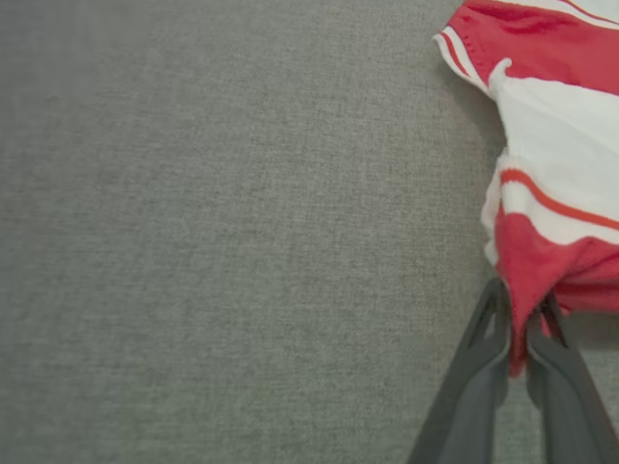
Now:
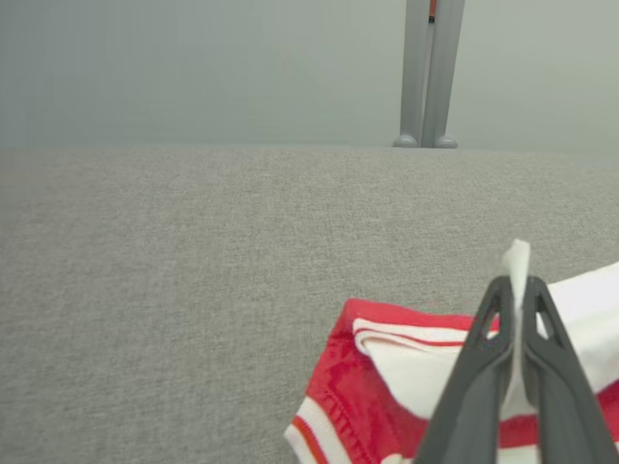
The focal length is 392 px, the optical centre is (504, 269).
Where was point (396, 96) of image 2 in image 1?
out of view
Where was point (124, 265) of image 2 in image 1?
out of view
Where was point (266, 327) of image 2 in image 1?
[425, 20]
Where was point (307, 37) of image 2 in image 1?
out of view
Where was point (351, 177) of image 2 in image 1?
out of view
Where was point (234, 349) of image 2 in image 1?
[402, 24]
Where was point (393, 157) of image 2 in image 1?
out of view
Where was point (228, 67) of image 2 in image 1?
out of view
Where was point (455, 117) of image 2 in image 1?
out of view
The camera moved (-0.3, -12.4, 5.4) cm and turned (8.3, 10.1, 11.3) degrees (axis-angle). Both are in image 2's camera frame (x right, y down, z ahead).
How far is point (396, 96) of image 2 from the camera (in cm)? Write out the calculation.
In image 1: out of view, so can't triangulate
Estimated depth ≈ 59.5 cm
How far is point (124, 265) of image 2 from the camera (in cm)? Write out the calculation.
In image 1: out of view, so can't triangulate
Estimated depth ≈ 18.5 cm
